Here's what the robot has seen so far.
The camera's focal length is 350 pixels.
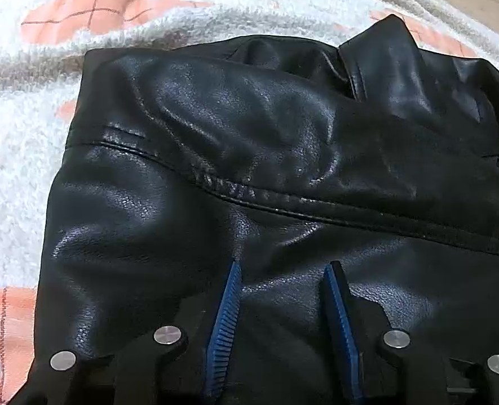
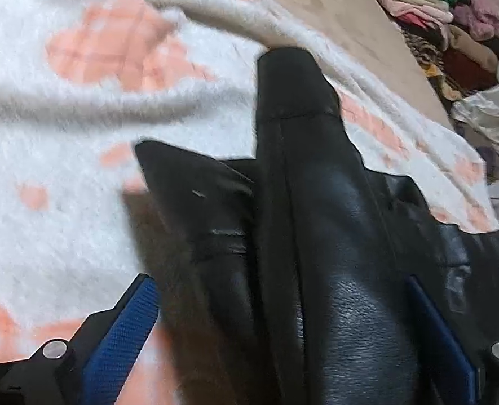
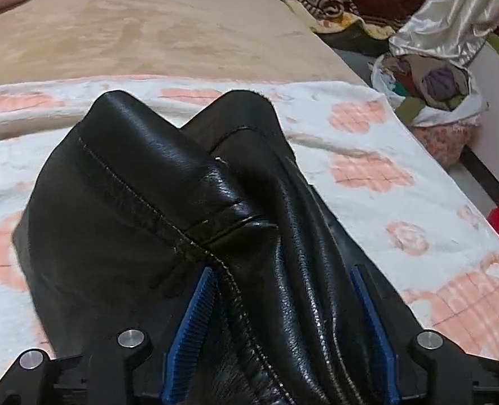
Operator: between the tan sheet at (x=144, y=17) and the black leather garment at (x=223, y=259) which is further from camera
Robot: The tan sheet.
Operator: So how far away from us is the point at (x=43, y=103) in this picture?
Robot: The camera is 39.2 centimeters from the point at (x=43, y=103).
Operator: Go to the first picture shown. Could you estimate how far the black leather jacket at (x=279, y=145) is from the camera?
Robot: The camera is 12.4 centimeters from the black leather jacket at (x=279, y=145).
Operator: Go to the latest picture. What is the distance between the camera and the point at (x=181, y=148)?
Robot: Around 12.1 centimeters.
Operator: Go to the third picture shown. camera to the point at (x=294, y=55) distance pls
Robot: It's about 76.8 centimeters away.
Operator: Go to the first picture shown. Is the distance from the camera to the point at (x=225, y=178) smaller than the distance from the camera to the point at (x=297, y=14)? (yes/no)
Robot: Yes.
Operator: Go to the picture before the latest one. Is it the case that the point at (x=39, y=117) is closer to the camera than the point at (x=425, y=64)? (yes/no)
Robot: Yes.
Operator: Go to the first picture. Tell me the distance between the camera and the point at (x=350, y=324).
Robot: 8.1 centimeters from the camera.
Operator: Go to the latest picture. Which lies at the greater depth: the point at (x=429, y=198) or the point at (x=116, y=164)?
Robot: The point at (x=429, y=198) sits farther back.
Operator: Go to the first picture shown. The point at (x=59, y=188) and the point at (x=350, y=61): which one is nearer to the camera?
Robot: The point at (x=59, y=188) sits closer.
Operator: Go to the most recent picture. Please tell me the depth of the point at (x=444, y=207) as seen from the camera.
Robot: That's 48.6 centimeters.
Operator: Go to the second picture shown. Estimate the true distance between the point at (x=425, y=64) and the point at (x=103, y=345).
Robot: They're about 174.6 centimeters apart.
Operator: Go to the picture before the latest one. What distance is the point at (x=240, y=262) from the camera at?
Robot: Close to 11.7 centimeters.
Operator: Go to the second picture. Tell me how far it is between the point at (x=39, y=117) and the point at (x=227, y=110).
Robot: They're about 15.1 centimeters apart.
